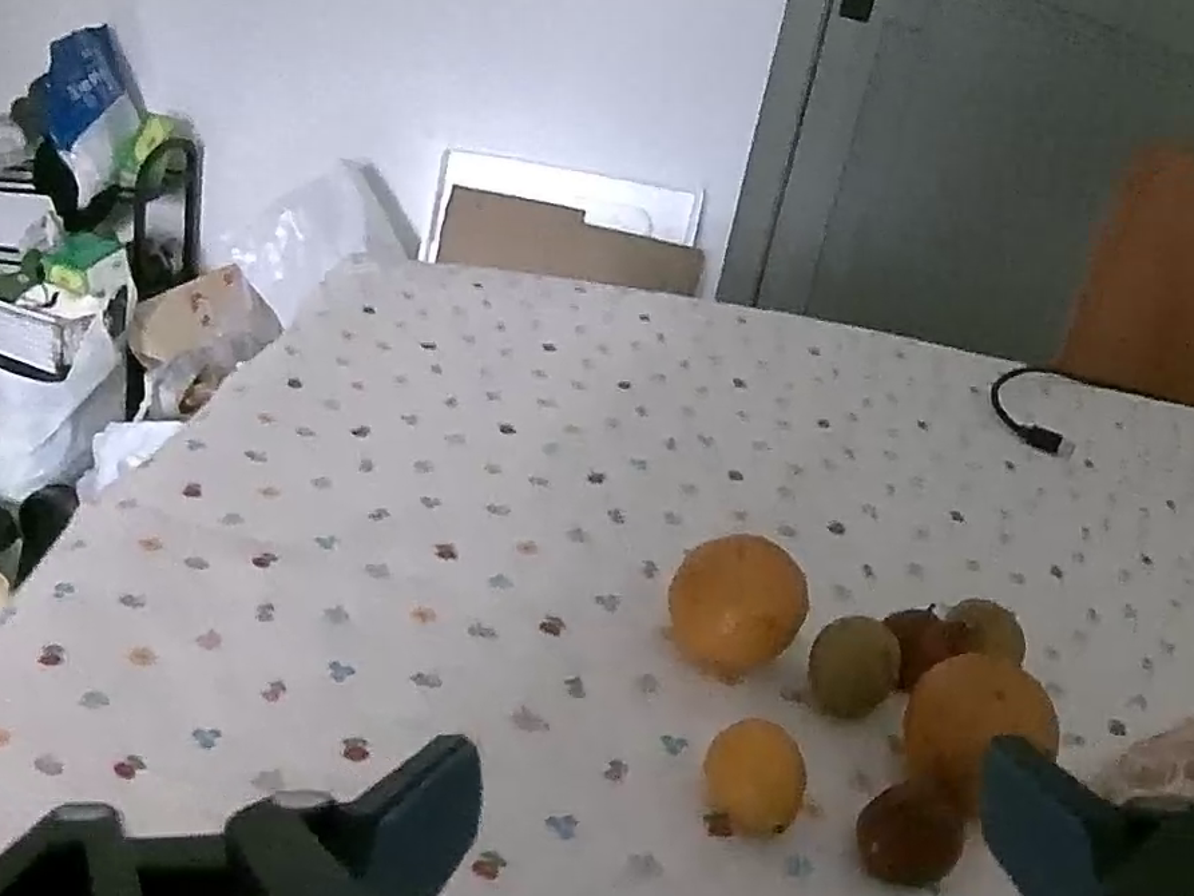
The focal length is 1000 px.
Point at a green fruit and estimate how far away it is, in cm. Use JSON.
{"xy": [853, 663], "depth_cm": 26.8}
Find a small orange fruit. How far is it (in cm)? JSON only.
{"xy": [749, 766], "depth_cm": 22.6}
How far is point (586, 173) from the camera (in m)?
1.622
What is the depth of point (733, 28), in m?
1.520
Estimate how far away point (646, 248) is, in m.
1.638
